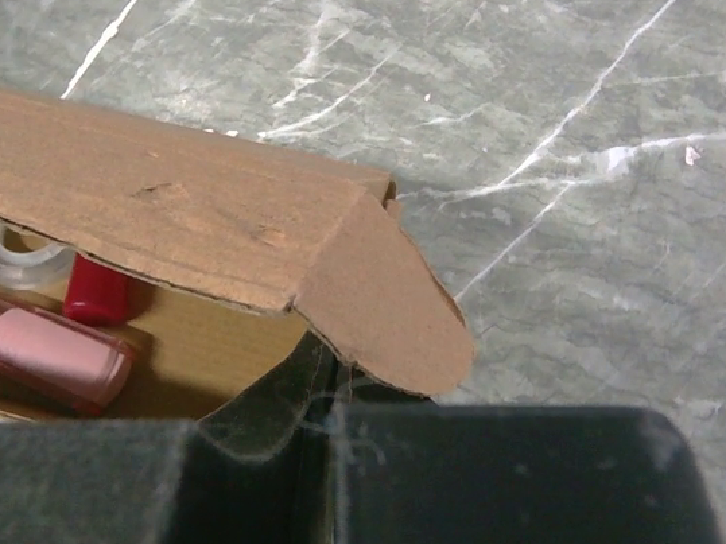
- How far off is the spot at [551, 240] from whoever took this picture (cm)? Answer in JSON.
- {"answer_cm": 23.9}
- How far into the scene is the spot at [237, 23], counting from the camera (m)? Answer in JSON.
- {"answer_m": 0.268}
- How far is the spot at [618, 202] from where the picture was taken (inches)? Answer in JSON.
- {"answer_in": 9.5}
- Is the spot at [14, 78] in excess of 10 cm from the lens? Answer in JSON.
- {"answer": true}
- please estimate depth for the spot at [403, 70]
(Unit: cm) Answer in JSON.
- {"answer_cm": 25.9}
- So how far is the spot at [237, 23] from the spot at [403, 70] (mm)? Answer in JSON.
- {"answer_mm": 81}
